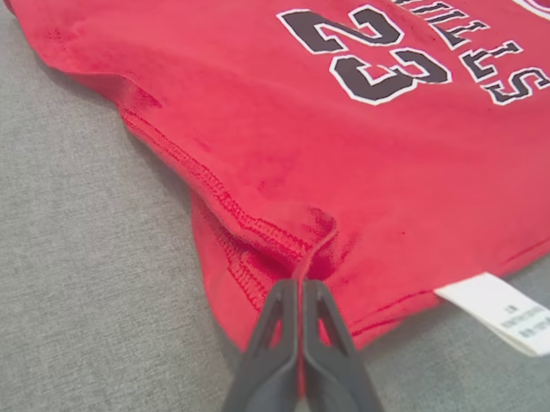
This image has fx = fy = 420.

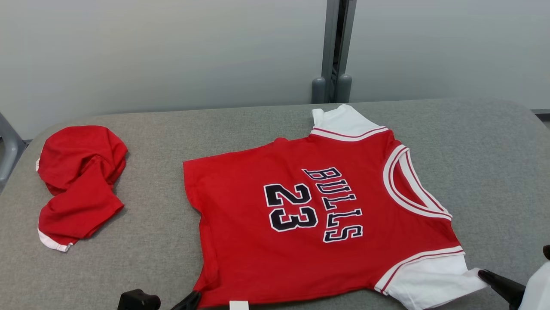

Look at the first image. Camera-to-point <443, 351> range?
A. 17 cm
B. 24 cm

A

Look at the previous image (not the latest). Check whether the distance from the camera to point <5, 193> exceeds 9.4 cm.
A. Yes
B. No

A

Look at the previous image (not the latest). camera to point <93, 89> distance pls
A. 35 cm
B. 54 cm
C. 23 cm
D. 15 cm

C

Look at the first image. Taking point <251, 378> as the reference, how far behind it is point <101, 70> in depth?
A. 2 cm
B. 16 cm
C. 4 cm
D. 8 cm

B

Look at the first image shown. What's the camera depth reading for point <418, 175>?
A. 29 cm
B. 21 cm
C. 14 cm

B

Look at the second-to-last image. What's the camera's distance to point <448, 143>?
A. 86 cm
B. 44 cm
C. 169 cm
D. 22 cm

D

